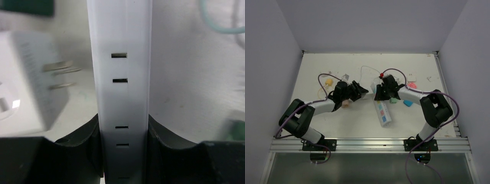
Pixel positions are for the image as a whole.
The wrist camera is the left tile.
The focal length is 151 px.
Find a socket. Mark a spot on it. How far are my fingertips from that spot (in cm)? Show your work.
Where the fingertips would meet: pixel (124, 112), depth ≈ 14.9 cm
Socket: pixel (120, 38), depth ≈ 7.2 cm
Forward = object depth − fingertip depth = 7.2 − 14.9 = -7.7 cm
Right of the fingertips ≈ -0.1 cm
Down from the fingertips ≈ -4.5 cm
Distance = √(forward² + right² + down²) = √((-7.7)² + (-0.1)² + (-4.5)²) = 8.9 cm
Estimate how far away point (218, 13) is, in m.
0.110
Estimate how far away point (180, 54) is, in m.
0.131
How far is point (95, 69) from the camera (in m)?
0.077
